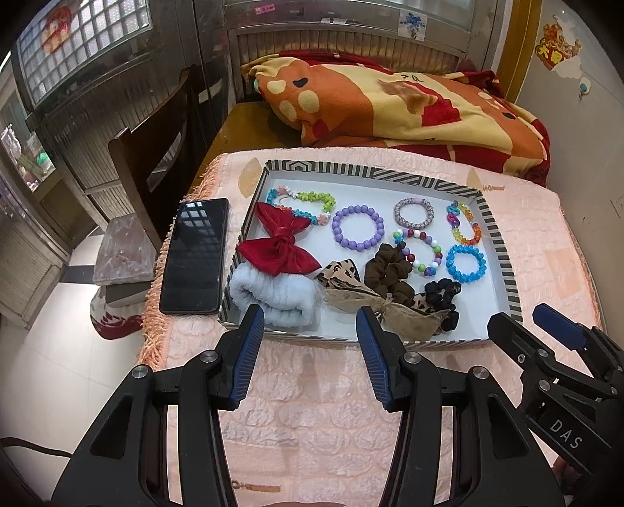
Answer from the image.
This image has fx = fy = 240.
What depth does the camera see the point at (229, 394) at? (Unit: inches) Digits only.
2.5
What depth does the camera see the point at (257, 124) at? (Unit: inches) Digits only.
17.6
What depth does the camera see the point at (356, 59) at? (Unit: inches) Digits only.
16.8
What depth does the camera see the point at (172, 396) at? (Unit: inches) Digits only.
2.5
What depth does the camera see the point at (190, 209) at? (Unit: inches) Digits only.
11.7
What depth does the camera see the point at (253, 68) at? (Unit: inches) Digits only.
15.0
